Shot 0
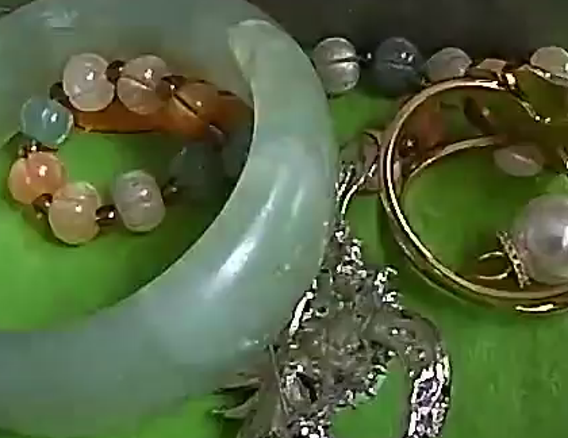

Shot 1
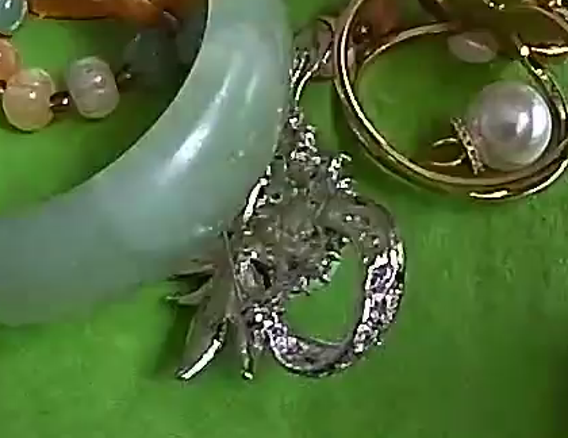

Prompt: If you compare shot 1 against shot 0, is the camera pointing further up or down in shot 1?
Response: down

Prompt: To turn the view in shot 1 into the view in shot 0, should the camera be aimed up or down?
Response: up

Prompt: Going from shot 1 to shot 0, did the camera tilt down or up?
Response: up

